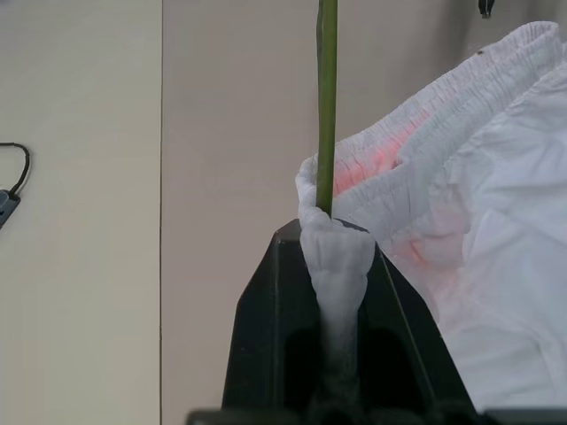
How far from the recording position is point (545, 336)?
17.8 cm

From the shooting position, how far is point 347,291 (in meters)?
0.061

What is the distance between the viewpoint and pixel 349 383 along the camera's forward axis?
0.204 ft

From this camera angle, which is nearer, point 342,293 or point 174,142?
point 342,293

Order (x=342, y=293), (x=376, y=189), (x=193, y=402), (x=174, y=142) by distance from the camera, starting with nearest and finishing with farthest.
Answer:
(x=342, y=293) → (x=376, y=189) → (x=193, y=402) → (x=174, y=142)

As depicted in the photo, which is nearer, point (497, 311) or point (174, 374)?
point (497, 311)

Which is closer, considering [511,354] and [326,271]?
[326,271]

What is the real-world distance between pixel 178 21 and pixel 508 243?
0.431 m

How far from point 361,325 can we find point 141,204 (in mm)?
320

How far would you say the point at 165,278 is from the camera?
0.973 ft

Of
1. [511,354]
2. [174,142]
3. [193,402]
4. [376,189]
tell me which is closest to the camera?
[376,189]

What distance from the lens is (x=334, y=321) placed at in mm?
61

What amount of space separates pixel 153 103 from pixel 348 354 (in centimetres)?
39.3

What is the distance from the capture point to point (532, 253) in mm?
194

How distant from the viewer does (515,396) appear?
0.575ft

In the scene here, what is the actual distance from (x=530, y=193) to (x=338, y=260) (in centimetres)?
19.2

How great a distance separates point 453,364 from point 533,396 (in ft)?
0.539

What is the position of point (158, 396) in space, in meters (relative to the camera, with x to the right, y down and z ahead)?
(-0.096, 0.139, 0.260)

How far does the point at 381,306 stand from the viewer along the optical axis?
0.060 meters

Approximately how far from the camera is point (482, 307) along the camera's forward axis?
0.634 ft

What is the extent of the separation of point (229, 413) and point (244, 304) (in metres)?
0.017

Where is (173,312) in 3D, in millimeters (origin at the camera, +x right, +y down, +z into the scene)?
(-91, 81, 280)

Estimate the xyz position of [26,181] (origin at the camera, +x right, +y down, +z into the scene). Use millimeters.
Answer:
(-321, -38, 424)
